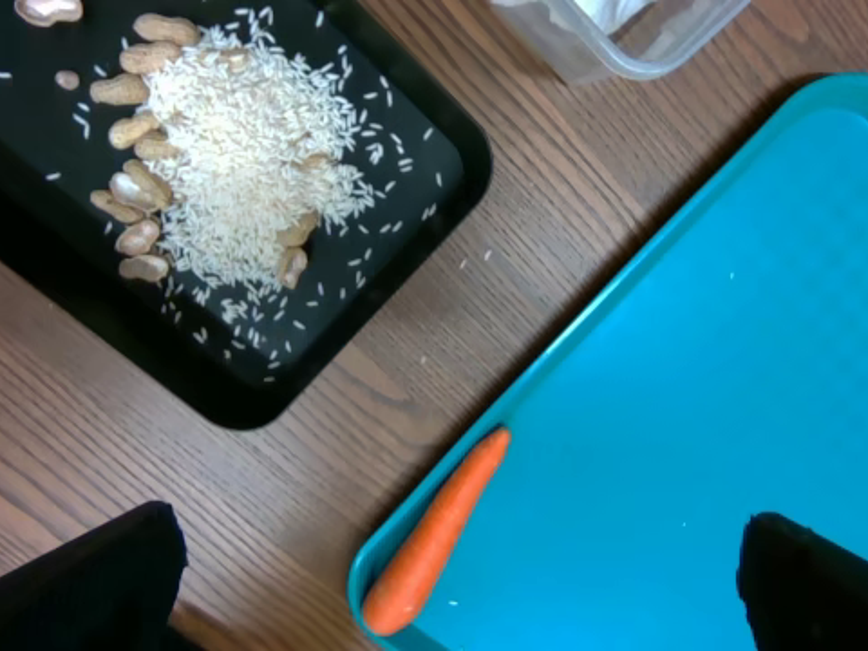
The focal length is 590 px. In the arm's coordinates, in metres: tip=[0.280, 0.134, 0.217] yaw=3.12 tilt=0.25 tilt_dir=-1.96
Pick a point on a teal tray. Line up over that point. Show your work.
Teal tray: pixel (792, 371)
Spot straight below the gripper: (422, 298)
Error right in the picture ≈ 0.215 m
Error up in the picture ≈ -0.043 m
Picture right, in the arm's axes = (cos(yaw), sin(yaw)) = (cos(3.12), sin(3.12)) = (-1.000, 0.022)
Picture up, in the arm's axes = (-sin(yaw), cos(yaw)) = (-0.022, -1.000)
Move = error right × picture right + error up × picture up = 0.215 × (-1.000, 0.022) + (-0.043) × (-0.022, -1.000) = (-0.214, 0.048) m
Target = tip + move = (0.280, 0.134) + (-0.214, 0.048) = (0.066, 0.182) m
Distance to move = √((-0.214)² + 0.048²) = 0.219 m
Already lined up (within 0.02 m)? 0.219 ≥ 0.02, so no
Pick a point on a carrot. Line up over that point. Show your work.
Carrot: pixel (402, 588)
Spot straight below the gripper: (422, 298)
Error right in the picture ≈ -0.012 m
Error up in the picture ≈ -0.157 m
Picture right, in the arm's axes = (cos(yaw), sin(yaw)) = (cos(3.12), sin(3.12)) = (-1.000, 0.022)
Picture up, in the arm's axes = (-sin(yaw), cos(yaw)) = (-0.022, -1.000)
Move = error right × picture right + error up × picture up = -0.012 × (-1.000, 0.022) + (-0.157) × (-0.022, -1.000) = (0.015, 0.157) m
Target = tip + move = (0.280, 0.134) + (0.015, 0.157) = (0.295, 0.291) m
Distance to move = √(0.015² + 0.157²) = 0.158 m
Already lined up (within 0.02 m)? 0.158 ≥ 0.02, so no
